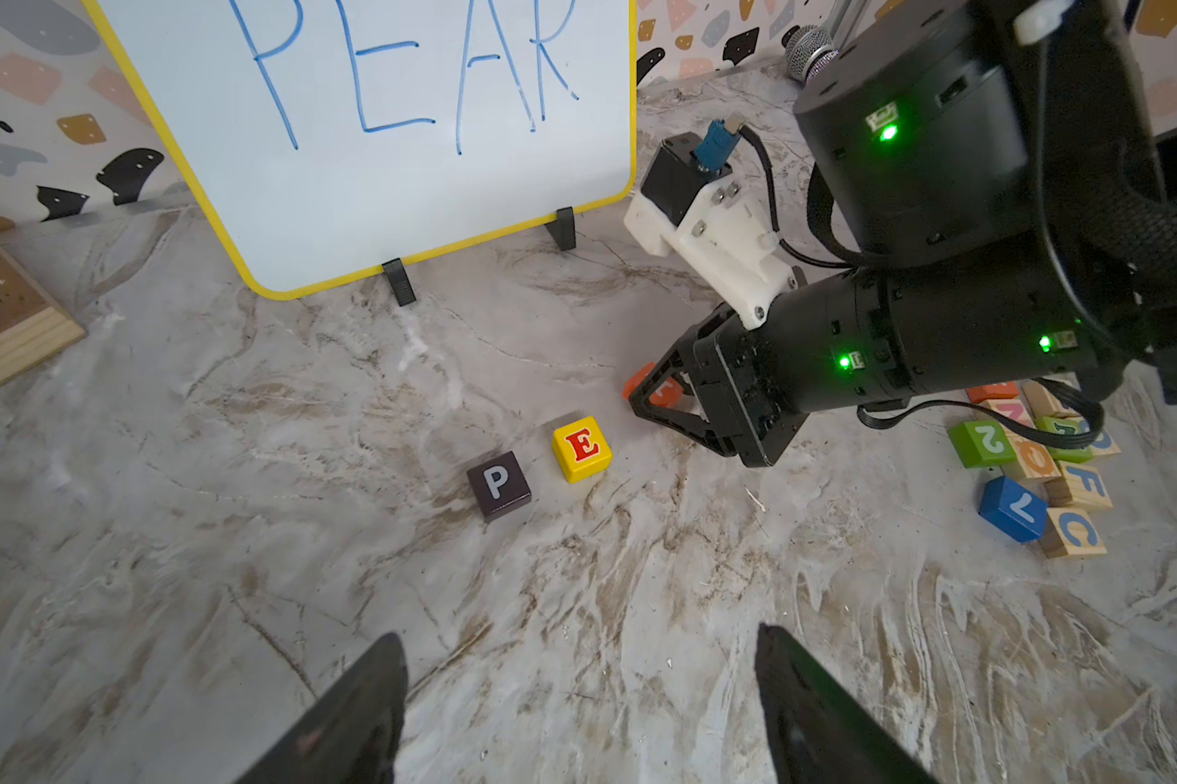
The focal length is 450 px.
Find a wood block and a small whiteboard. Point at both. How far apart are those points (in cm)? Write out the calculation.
Wood block: pixel (1077, 490), depth ≈ 31.8 cm
Small whiteboard: pixel (380, 119), depth ≈ 28.2 cm
Gap across the image ≈ 52.3 cm
Depth gap = 31.8 - 28.2 = 3.6 cm
Total distance = √(gap across the image² + depth gap²) = √(52.3² + 3.6²) = 52.4 cm
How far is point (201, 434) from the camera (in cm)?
27.4
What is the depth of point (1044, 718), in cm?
26.0
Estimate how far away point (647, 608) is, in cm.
26.1
